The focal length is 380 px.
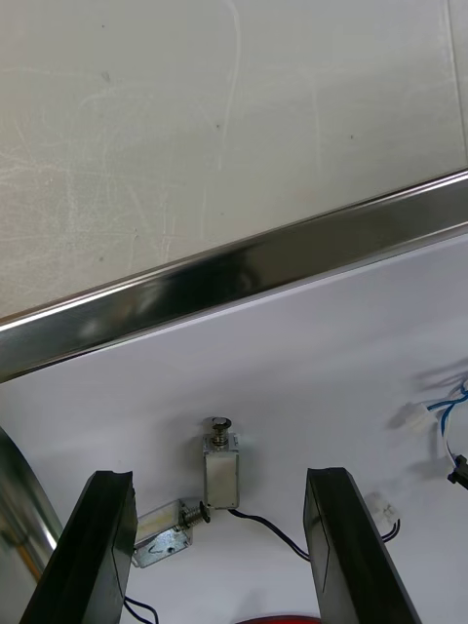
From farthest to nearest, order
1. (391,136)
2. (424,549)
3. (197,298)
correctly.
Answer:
(424,549) > (391,136) > (197,298)

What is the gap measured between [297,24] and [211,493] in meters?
0.135

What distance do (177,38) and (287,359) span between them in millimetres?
93

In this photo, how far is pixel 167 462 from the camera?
4.91 inches

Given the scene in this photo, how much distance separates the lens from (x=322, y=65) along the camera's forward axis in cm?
10.0

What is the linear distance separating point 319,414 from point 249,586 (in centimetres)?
7.5

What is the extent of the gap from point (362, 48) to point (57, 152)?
86 millimetres

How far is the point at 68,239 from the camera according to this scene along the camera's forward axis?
0.107 m

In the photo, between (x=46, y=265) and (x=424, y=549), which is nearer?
(x=46, y=265)

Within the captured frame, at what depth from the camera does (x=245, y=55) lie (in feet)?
0.323

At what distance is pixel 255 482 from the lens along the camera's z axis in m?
0.130

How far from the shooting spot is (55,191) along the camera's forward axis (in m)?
0.104

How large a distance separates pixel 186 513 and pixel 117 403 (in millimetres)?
48

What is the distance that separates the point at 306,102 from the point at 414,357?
0.083m

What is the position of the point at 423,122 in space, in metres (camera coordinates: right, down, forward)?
(0.056, -0.051, 0.106)

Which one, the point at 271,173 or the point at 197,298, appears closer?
the point at 197,298

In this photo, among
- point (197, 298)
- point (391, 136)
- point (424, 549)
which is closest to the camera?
point (197, 298)

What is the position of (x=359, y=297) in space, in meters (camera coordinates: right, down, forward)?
(0.040, -0.001, 0.115)

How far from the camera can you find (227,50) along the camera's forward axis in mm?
98

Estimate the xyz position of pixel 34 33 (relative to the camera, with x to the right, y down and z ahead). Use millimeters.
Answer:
(-47, -67, 94)

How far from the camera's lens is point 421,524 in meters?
0.140

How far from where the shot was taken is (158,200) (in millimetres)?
106
